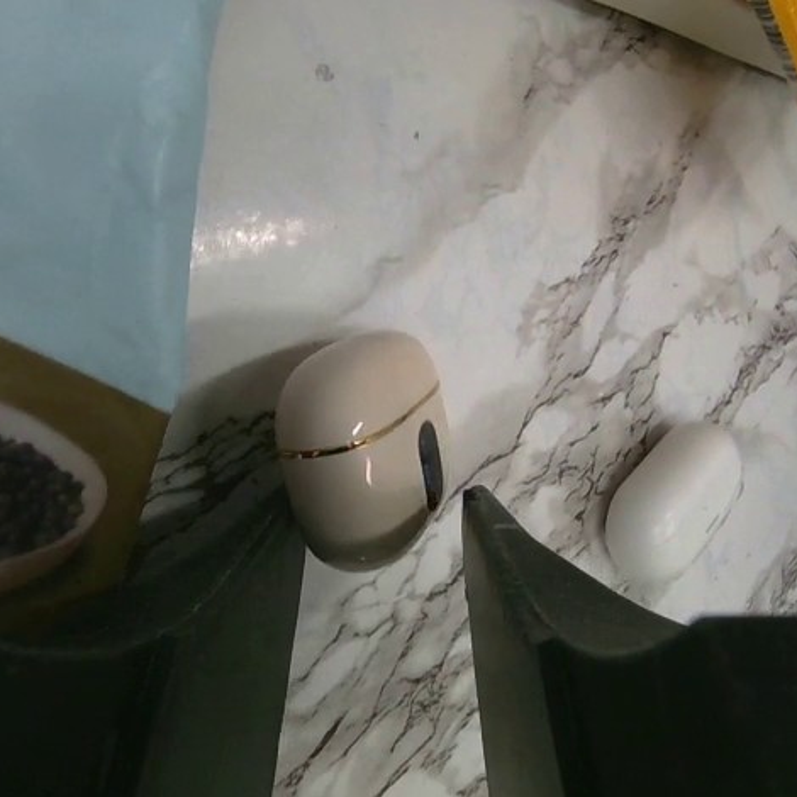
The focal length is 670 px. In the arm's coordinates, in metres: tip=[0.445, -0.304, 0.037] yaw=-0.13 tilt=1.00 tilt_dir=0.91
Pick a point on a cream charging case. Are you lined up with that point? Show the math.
Cream charging case: at (360, 419)
Spot straight below the gripper: (383, 498)
Error right in the image ≈ -0.016 m
Error up in the image ≈ 0.019 m
Image right, in the arm's axes = (cos(yaw), sin(yaw)) = (cos(-0.13), sin(-0.13)) = (0.992, -0.130)
Image up, in the arm's axes = (-sin(yaw), cos(yaw)) = (0.130, 0.992)
Move = error right · image right + error up · image up = -0.016 · (0.992, -0.130) + 0.019 · (0.130, 0.992) = (-0.013, 0.021) m
Goal = tip + move = (0.445, -0.304) + (-0.013, 0.021) = (0.432, -0.283) m
Distance to move = √((-0.013)² + 0.021²) = 0.025 m
Lined up (within 0.02 m)? 0.025 ≥ 0.02, so no
